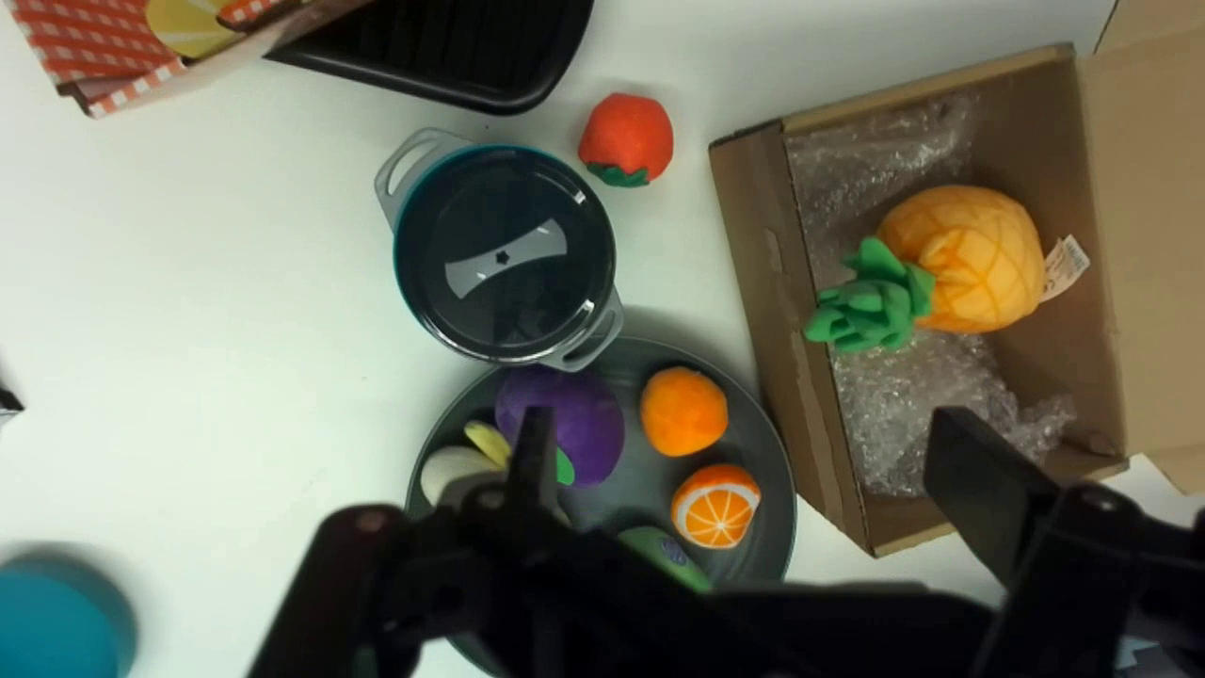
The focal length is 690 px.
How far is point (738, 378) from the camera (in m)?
0.466
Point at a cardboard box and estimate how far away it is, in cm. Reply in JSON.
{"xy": [767, 274], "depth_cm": 39.2}
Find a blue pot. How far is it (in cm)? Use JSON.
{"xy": [414, 167], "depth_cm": 35.3}
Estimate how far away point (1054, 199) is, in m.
0.373
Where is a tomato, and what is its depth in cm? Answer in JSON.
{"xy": [626, 137], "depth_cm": 39.2}
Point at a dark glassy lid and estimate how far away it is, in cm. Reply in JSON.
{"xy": [506, 315], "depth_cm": 35.8}
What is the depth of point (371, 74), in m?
0.392
